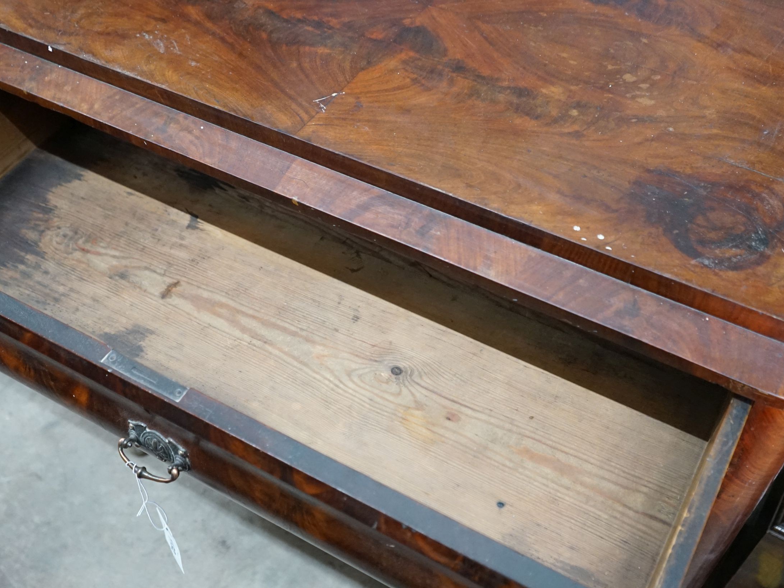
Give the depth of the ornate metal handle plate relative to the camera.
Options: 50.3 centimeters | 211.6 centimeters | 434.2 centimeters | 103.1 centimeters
103.1 centimeters
